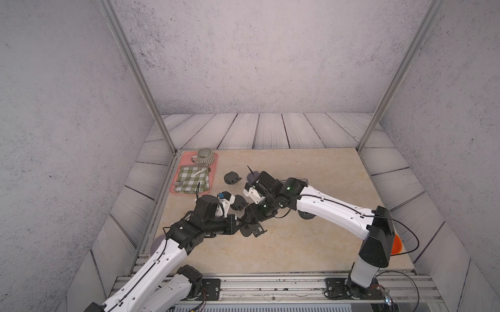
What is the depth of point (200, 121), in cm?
111.8
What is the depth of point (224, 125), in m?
1.14
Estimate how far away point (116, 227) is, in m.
0.77
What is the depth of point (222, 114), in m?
1.09
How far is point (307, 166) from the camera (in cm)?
115.7
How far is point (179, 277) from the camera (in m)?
0.63
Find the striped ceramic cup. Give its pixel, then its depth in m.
(203, 157), 1.093 m
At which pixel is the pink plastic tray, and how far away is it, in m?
(185, 159), 1.204 m
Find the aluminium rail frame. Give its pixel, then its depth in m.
(207, 289), 0.740 m
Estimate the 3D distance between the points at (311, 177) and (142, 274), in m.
0.88
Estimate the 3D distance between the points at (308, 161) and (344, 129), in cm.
28.0
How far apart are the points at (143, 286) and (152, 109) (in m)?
0.85
